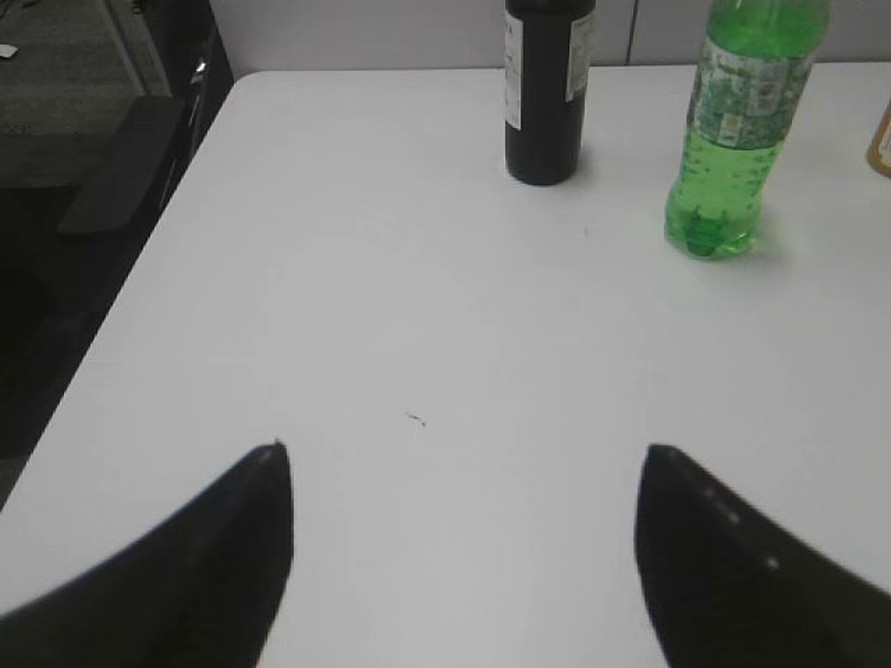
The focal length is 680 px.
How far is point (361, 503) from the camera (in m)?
0.350
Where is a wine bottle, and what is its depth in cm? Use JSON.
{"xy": [549, 41], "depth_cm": 44.2}
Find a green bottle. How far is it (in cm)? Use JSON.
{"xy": [759, 48], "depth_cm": 34.8}
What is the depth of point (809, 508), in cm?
34.6
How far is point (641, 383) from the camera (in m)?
0.399
